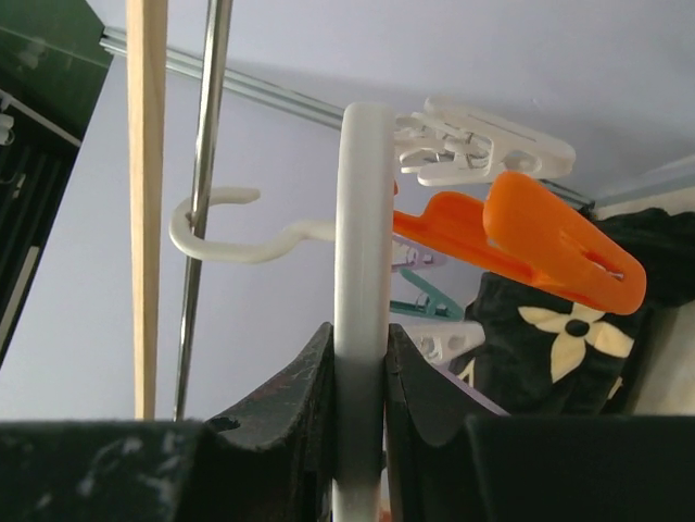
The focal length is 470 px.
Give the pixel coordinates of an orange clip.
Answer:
[557,239]

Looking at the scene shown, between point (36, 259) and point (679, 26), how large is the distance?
3178mm

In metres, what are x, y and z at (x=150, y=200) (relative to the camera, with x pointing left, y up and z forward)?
(0.113, 0.035, 0.276)

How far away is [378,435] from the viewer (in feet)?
0.368

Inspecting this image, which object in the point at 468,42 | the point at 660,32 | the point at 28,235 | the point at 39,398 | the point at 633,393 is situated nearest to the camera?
the point at 660,32

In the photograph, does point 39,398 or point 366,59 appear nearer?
point 366,59

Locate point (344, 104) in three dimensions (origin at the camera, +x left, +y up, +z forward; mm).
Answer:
(4, 280, 849)

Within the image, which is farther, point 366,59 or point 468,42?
point 366,59

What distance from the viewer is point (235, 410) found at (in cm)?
8.0

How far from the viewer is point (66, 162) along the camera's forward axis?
286.1cm

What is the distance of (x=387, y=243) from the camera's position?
0.359 ft

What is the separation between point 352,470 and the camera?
11.2cm

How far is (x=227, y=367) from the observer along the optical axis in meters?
0.853

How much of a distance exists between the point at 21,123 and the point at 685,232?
8.894 feet

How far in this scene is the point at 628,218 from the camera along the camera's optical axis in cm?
60.2

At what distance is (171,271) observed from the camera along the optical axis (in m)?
0.844

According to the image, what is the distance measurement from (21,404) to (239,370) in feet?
1.144

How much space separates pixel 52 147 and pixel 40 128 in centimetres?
25.6
